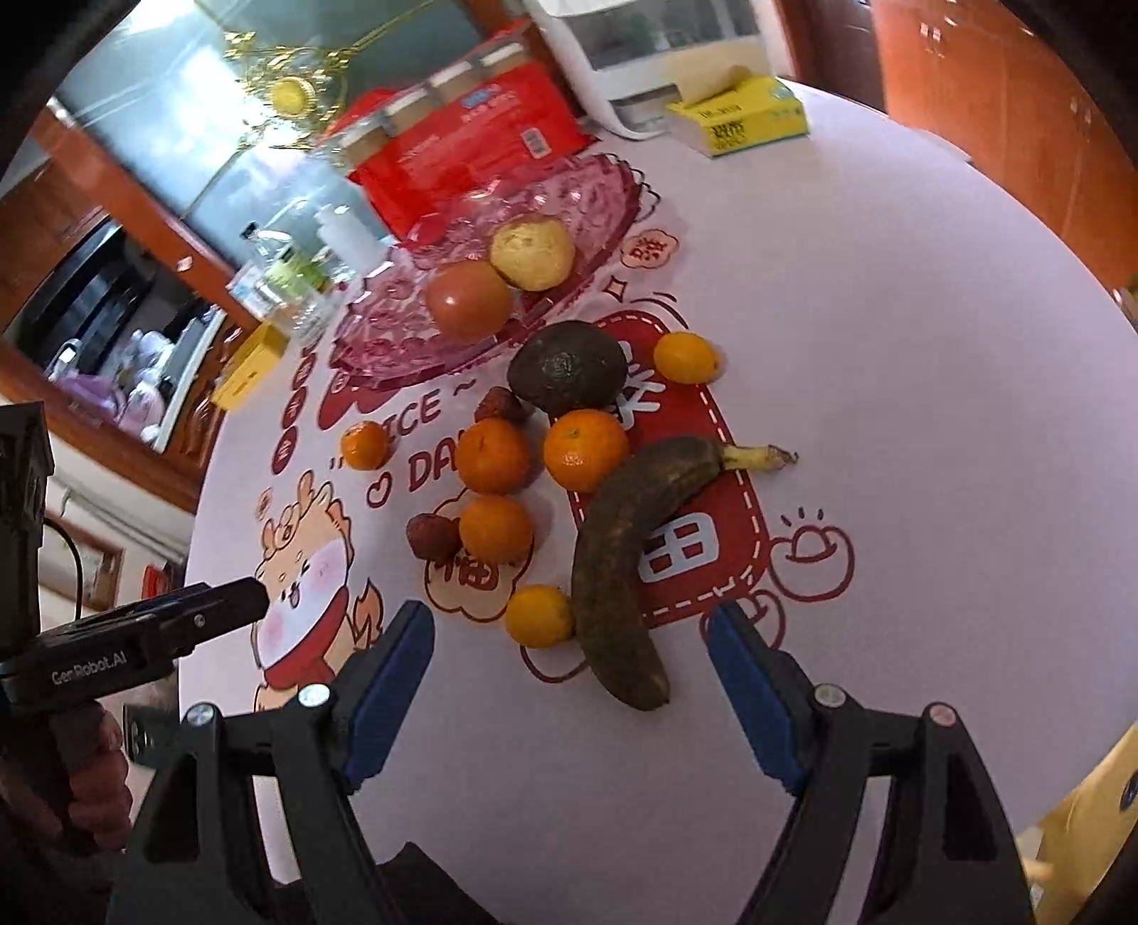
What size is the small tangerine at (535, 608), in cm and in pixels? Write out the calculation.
Actual span ~ 3.1 cm
Endpoints: (530, 585), (544, 648)
Apparent span = sqrt((544 - 530)**2 + (648 - 585)**2) = 65 px
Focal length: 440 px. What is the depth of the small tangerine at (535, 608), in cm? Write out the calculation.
Depth = focal length * actual span / apparent span = 440 * 3.1 / 65 = 21.0 cm
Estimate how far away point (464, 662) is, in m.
0.230
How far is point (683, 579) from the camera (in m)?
0.202
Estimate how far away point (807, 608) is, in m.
0.172
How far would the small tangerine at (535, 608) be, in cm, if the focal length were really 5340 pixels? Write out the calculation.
Depth = focal length * actual span / apparent span = 5340 * 3.1 / 65 = 254.7 cm
